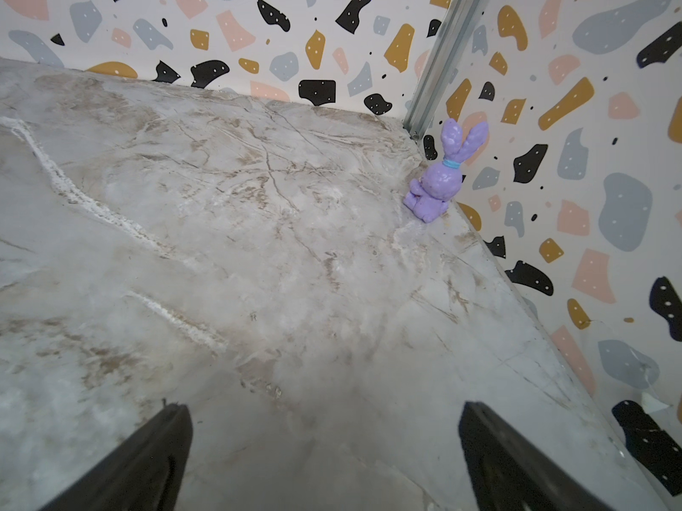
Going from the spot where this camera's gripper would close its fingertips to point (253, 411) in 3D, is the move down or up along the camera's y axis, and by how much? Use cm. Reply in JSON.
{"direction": "down", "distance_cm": 2.5}

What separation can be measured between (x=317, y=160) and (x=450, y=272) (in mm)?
170

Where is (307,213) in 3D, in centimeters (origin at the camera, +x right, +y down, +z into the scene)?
(-3.0, -3.4, 25.0)

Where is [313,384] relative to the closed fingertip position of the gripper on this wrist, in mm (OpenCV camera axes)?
(-12, 18, 68)

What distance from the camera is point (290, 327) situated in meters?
0.180

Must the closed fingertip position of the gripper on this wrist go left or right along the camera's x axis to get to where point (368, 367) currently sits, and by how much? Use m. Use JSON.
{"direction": "right", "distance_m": 0.021}

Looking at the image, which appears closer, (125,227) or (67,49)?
(125,227)

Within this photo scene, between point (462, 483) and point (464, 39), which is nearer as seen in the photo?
point (462, 483)

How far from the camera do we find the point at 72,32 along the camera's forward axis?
0.300m

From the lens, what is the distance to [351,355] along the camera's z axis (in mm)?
180

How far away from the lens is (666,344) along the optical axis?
0.228 m

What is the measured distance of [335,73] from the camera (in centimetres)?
40.1

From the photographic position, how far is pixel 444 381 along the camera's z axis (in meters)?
0.188

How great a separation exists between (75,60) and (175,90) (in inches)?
4.96

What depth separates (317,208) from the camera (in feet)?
0.845

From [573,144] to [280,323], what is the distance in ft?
1.019

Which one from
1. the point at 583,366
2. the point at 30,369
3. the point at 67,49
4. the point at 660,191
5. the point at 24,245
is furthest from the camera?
the point at 67,49

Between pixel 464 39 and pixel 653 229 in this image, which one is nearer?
pixel 653 229

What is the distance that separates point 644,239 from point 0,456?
1.342 ft

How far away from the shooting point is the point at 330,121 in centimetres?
37.0

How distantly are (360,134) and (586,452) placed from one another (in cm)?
34.1

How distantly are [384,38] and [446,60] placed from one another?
9.2 cm

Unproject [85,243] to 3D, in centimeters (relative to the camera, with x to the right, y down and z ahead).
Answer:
(-16.5, -0.7, 17.6)

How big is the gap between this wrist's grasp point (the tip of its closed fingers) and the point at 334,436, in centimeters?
6.7

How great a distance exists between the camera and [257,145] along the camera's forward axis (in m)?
0.294

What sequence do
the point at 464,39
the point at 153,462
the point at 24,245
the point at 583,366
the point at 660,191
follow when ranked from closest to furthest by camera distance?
1. the point at 153,462
2. the point at 24,245
3. the point at 660,191
4. the point at 583,366
5. the point at 464,39

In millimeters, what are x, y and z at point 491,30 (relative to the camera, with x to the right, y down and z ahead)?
(183, -258, 358)
